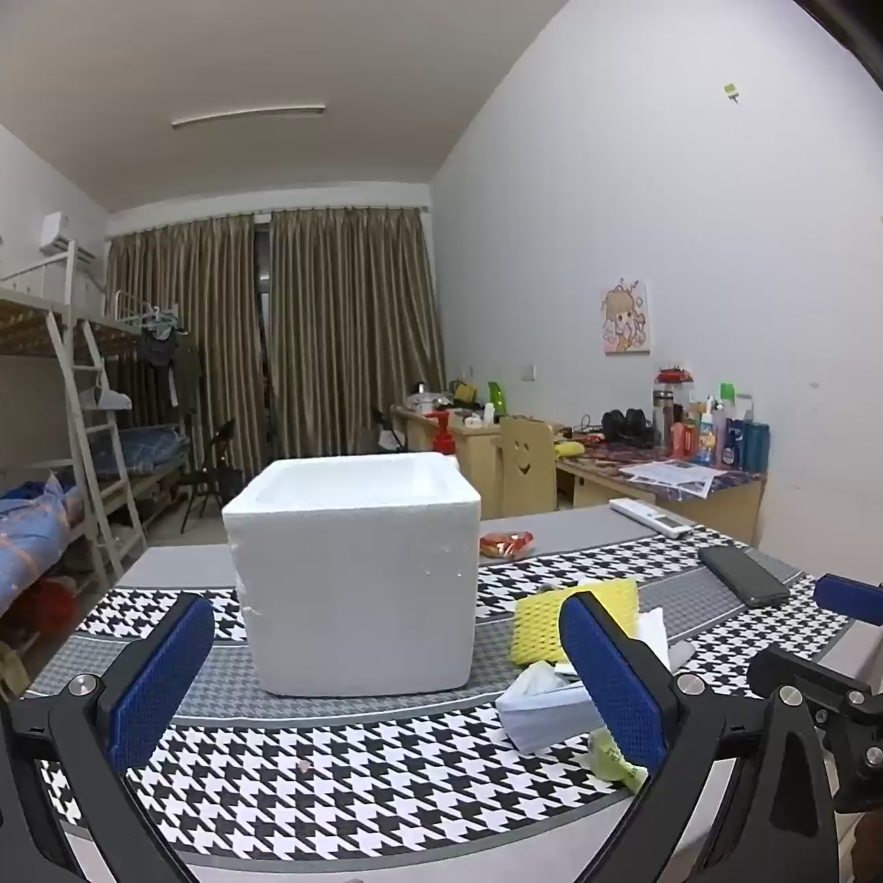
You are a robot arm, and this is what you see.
Would the yellow sponge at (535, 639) need a longer hook than the red snack packet at (493, 544) to pull it in to the camera?
Answer:
no
If a cord tied at the lens exactly reached the yellow sponge, would it be too short for the red snack packet at (493, 544)?
Answer:
yes
